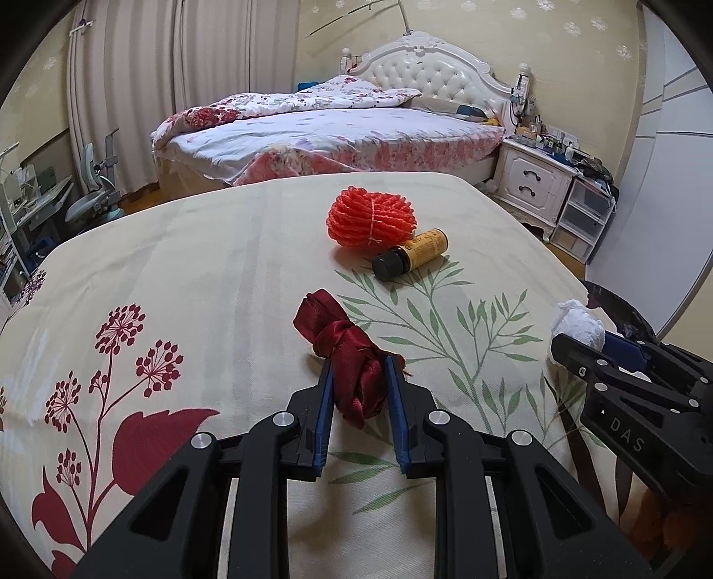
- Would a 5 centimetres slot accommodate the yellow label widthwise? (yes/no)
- Yes
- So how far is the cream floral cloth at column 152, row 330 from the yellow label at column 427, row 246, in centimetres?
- 22.5 centimetres
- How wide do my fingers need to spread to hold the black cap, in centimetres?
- 2.3 centimetres
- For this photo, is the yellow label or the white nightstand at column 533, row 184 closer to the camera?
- The yellow label
